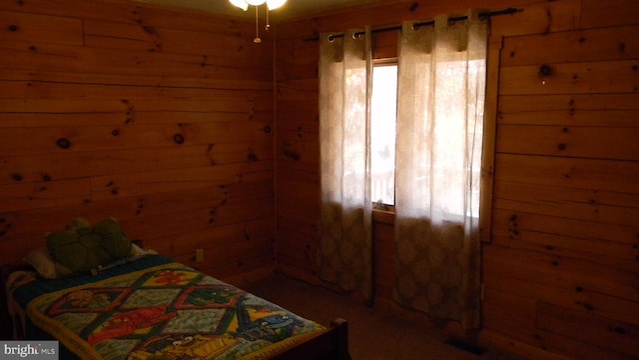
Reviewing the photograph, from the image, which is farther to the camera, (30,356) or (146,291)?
(146,291)

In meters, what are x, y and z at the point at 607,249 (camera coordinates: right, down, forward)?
(1.52, 0.37, 2.63)

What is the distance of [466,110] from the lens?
2.96m

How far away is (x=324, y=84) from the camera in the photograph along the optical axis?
377 centimetres

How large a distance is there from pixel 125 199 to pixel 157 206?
0.25 metres

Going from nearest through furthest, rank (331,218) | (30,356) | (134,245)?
(30,356), (134,245), (331,218)

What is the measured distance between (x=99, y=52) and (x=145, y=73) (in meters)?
0.33

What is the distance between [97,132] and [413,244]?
2.23 meters

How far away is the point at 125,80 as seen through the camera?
3.40 metres

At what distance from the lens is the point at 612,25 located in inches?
99.0

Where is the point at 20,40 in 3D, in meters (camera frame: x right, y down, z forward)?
(-1.77, -0.83, 2.96)

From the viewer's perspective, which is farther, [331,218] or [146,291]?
[331,218]

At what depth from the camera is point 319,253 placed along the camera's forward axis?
4.01 meters

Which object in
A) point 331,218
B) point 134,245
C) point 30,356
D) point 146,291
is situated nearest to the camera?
point 30,356

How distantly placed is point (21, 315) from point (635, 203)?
10.4ft

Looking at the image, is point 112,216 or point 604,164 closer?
point 604,164

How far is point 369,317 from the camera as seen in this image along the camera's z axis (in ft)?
11.7

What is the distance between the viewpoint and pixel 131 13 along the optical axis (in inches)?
134

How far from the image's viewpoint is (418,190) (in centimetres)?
327

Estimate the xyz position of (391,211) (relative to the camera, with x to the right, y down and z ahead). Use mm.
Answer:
(520, 226, 3584)

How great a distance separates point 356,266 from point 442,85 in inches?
58.1

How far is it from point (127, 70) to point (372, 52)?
5.58 ft

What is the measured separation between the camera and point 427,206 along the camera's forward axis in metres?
3.24
